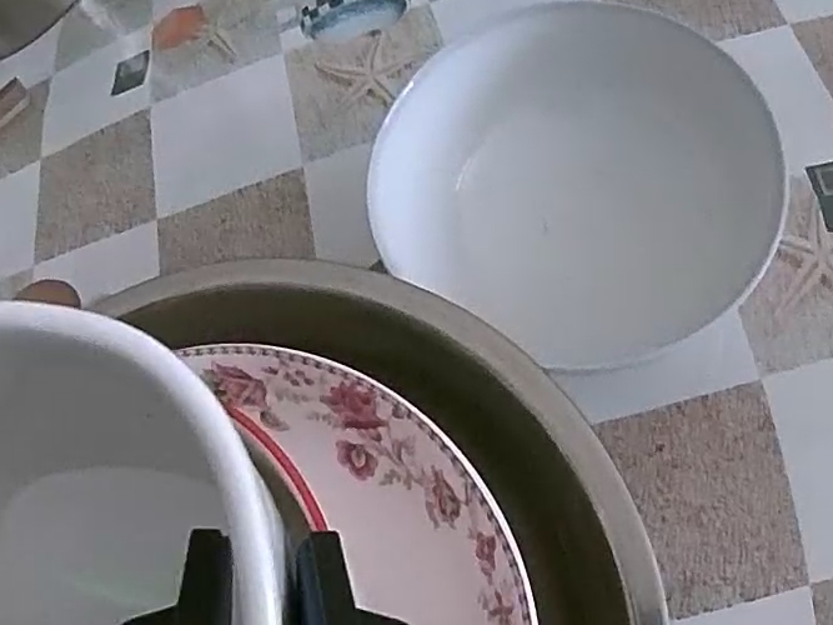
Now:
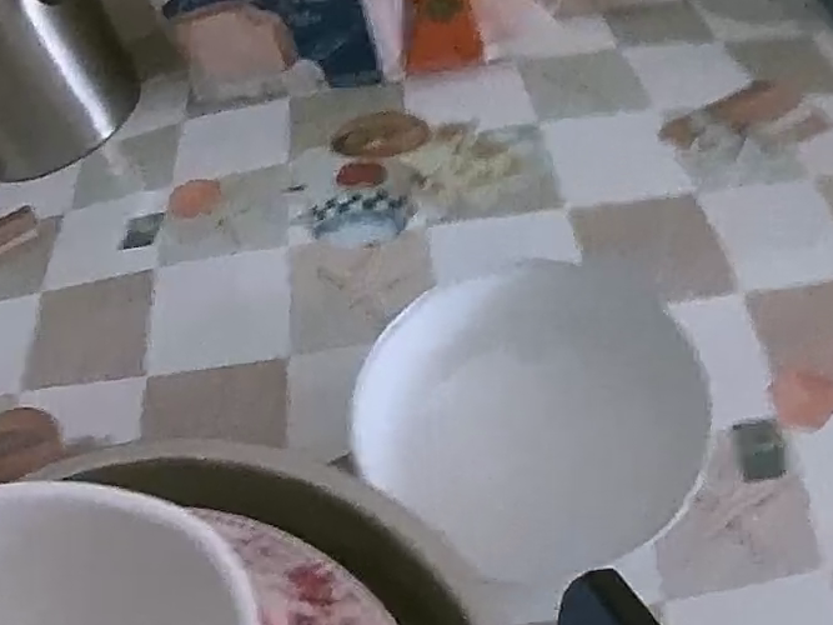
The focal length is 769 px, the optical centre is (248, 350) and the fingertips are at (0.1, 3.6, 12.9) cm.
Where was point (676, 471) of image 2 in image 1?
[751, 223]
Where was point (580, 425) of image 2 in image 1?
[634, 182]
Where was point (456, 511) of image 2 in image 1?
[506, 298]
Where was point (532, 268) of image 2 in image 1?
[550, 15]
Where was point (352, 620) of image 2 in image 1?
[407, 441]
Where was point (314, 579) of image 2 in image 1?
[355, 400]
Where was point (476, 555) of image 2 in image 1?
[537, 345]
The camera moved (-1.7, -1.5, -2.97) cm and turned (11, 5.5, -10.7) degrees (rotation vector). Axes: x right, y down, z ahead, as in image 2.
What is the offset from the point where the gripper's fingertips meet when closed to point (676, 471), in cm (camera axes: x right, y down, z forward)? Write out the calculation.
In image 1: (751, 223)
Lens distortion: too large to triangulate
Depth ≈ 20.7 cm
Right of the camera ≈ 13.1 cm
Down from the camera ≈ 3.7 cm
From the fingertips = (right, down, depth) - fingertips = (13.1, 3.7, 20.7) - (0.1, 3.6, 12.9) = (13.0, 0.1, 7.8) cm
Would closing now pinch that exact spot? no
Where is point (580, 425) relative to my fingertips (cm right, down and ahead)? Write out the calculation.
In image 1: (634, 182)
Lens distortion: too large to triangulate
Depth ≈ 24.6 cm
Right of the camera ≈ 11.4 cm
Down from the camera ≈ 2.6 cm
From the fingertips = (right, down, depth) - fingertips = (11.4, 2.6, 24.6) - (0.1, 3.6, 12.9) = (11.3, -1.0, 11.7) cm
Would closing now pinch that exact spot? no
